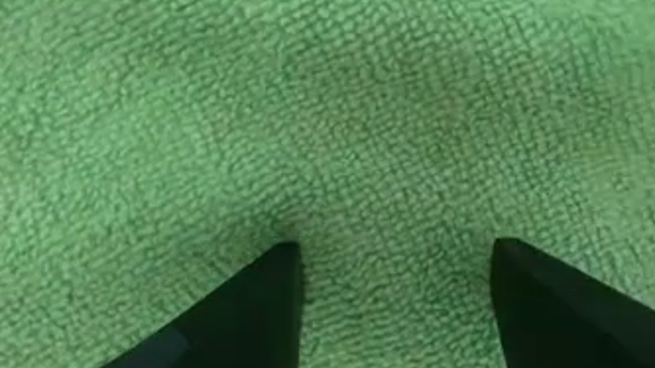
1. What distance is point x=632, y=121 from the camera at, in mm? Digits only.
112
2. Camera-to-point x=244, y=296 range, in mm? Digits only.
83
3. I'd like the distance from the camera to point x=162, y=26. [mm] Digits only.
103
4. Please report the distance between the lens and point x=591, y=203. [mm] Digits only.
113
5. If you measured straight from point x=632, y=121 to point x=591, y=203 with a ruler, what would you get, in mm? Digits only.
16
